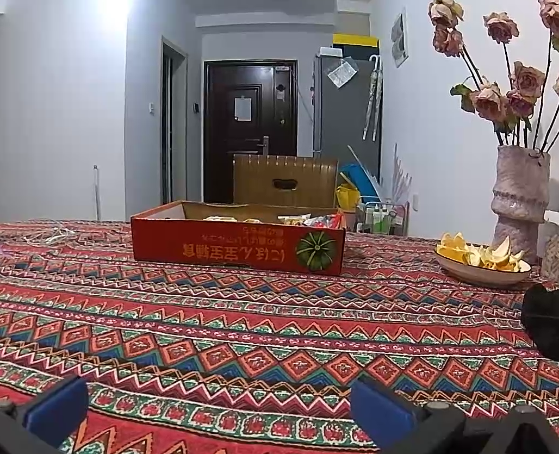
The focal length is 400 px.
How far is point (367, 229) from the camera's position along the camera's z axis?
91.63 inches

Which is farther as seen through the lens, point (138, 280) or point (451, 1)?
point (451, 1)

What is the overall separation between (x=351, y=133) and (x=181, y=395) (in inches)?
126.17

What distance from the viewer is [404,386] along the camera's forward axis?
29.3 centimetres

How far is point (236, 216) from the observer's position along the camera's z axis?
0.812 metres

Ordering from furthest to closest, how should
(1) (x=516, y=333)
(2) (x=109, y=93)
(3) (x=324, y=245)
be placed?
(2) (x=109, y=93), (3) (x=324, y=245), (1) (x=516, y=333)

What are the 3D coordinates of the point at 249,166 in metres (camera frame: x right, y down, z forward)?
(-0.112, -0.232, 1.538)

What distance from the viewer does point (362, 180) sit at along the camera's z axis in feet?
9.312

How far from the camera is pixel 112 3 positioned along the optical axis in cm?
272.8

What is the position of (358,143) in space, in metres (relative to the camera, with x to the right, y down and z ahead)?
(0.663, -0.697, 3.278)

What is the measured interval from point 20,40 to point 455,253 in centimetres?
376.2

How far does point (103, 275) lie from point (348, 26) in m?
3.929

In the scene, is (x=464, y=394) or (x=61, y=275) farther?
(x=61, y=275)

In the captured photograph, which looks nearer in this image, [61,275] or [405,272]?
[61,275]

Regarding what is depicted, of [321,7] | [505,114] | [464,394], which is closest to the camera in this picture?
[464,394]

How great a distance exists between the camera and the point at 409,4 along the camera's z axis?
80.67 inches

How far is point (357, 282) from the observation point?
560mm

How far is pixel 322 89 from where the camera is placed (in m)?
3.229

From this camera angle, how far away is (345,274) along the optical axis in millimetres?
590

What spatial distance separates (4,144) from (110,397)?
3676 mm

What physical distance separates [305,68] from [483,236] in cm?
417.7

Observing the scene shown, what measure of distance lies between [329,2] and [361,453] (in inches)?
185.79

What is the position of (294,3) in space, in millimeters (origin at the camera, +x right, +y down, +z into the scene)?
(254, -2602, 4183)
